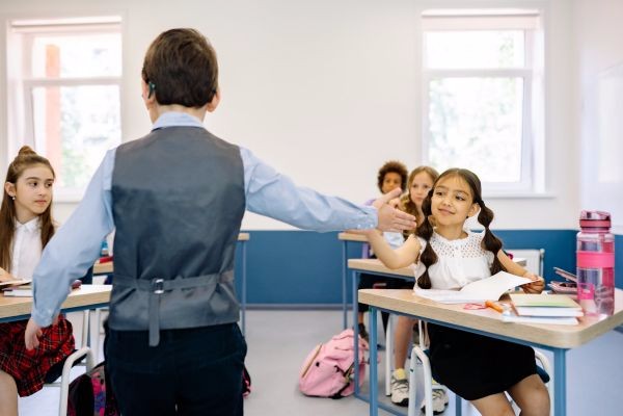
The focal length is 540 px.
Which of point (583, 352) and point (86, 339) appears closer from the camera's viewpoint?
point (86, 339)

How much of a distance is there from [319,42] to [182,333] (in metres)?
4.34

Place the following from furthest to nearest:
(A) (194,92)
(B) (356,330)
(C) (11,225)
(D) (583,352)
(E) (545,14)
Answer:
(E) (545,14) > (D) (583,352) > (B) (356,330) > (C) (11,225) > (A) (194,92)

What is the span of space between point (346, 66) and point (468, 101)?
48.2 inches

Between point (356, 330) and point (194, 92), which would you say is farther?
point (356, 330)

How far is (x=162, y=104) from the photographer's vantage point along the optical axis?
46.1 inches

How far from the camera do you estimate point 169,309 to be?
107cm

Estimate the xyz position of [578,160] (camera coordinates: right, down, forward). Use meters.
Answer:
(2.40, -0.42, 4.87)

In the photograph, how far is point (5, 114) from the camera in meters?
5.23

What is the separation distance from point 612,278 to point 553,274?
371 cm

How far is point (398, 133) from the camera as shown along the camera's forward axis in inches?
198

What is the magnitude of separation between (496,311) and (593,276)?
0.29 metres

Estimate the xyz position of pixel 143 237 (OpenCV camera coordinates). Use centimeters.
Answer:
(-33, 6, 108)

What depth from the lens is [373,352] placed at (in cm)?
180

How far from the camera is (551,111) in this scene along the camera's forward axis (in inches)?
195

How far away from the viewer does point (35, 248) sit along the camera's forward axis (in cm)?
221

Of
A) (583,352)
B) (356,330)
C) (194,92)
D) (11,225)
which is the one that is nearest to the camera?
(194,92)

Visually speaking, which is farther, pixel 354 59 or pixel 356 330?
pixel 354 59

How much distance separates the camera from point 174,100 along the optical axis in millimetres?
1159

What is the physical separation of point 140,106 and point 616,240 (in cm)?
425

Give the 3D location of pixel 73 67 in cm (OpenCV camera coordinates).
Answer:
(-235, -139, 536)

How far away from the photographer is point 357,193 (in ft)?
16.5

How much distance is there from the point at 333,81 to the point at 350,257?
1635 millimetres
